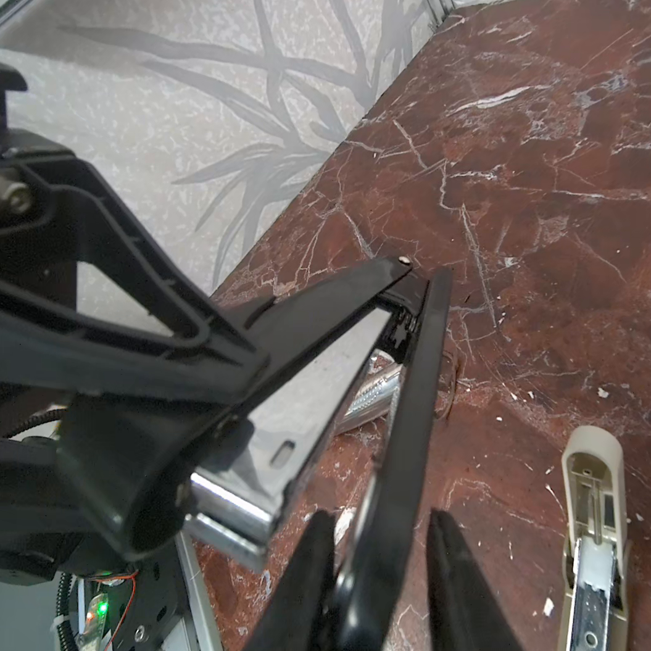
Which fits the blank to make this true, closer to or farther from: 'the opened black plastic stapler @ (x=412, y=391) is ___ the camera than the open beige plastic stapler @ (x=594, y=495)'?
closer to
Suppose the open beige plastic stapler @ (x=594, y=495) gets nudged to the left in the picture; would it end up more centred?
yes
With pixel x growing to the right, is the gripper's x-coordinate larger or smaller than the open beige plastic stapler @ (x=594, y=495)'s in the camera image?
smaller
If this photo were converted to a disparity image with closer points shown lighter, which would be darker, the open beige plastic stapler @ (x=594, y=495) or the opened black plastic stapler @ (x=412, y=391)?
the open beige plastic stapler
